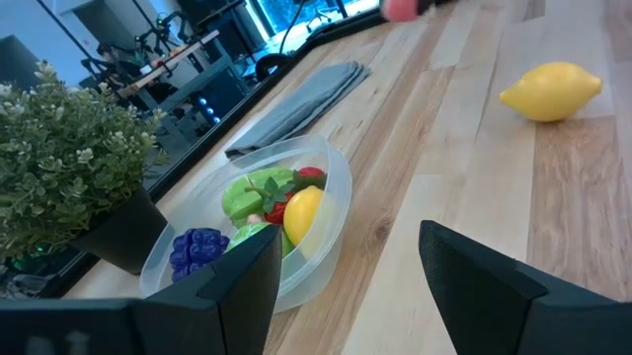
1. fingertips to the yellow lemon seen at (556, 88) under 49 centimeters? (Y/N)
Y
